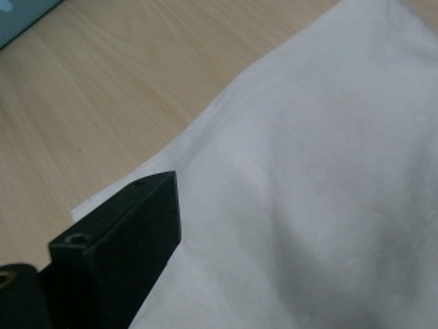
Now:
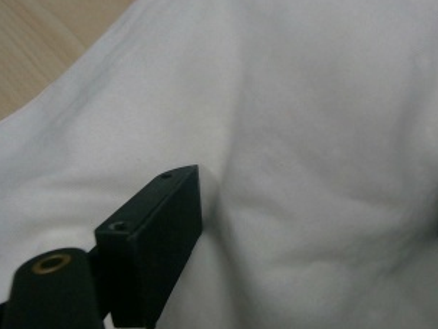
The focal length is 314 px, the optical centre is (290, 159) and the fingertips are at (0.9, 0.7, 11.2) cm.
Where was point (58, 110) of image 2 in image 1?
[179, 155]
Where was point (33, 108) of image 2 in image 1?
[163, 155]
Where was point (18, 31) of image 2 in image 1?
[148, 106]
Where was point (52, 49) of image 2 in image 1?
[169, 118]
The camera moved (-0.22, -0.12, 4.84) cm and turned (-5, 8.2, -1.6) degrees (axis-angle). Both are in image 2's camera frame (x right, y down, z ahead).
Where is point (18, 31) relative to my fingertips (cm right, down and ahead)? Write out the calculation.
In image 1: (148, 106)
Lens distortion: small
Without the rotation = (148, 106) rotated by (5, -8.2, 1.6) degrees = (88, 67)
Disparity in x = 88 - 18 = 70 px
Pixels from centre = 88 - 290 = -202 px
Depth = (focal length × move right - pixels from centre × move ahead) / disparity = (314 × (-0.22) - (-202) × 4.84) / 70 = (-69.08 - (-977.68)) / 70 = 908.6 / 70 = 13.0 cm
Right of the camera ≈ -11.4 cm
Down from the camera ≈ -5.4 cm
Offset = (right, down, depth) - fingertips = (-11.4, -5.4, 13.0) - (0.9, 0.7, 11.2) = (-12.3, -6.1, 1.8) cm
If I closed now, would that point be between the fingertips? no
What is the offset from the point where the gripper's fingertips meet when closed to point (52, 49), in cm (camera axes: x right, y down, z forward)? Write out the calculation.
In image 1: (169, 118)
Lens distortion: small
Without the rotation = (169, 118) rotated by (5, -8.2, 1.6) degrees = (113, 81)
Disparity in x = 113 - 52 = 61 px
Pixels from centre = 113 - 290 = -177 px
Depth = (focal length × move right - pixels from centre × move ahead) / disparity = (314 × (-0.22) - (-177) × 4.84) / 61 = (-69.08 - (-856.68)) / 61 = 787.6 / 61 = 12.9 cm
Right of the camera = (x - centre x) × depth / focal length = (52 - 290) × 12.9 / 314 = -9.8 cm
Down from the camera = (y - centre y) × depth / focal length = (49 - 159) × 12.9 / 314 = -4.5 cm
Offset = (right, down, depth) - fingertips = (-9.8, -4.5, 12.9) - (0.9, 0.7, 11.2) = (-10.7, -5.2, 1.7) cm
If I closed now, would that point be between the fingertips? no
